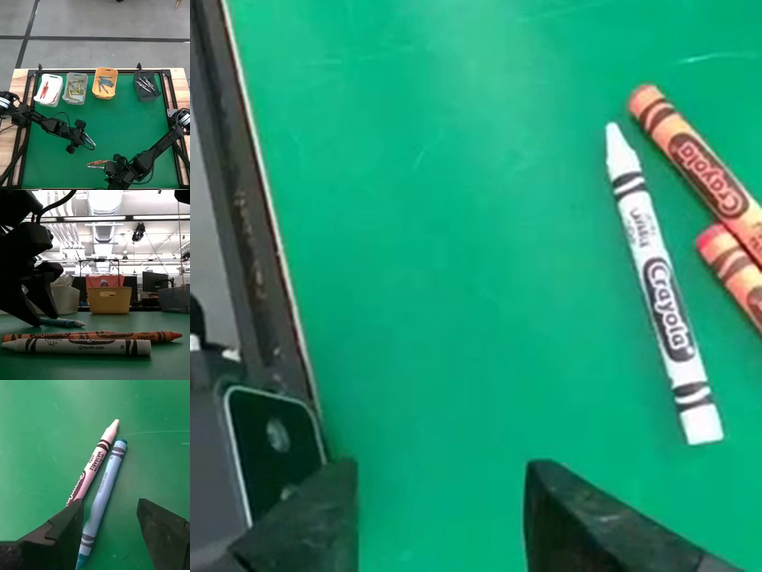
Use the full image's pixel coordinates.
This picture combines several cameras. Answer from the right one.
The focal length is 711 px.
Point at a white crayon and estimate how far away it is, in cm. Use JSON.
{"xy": [660, 286], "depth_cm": 18.7}
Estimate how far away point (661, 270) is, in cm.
18.7
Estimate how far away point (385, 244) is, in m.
0.22
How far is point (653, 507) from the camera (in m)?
0.18
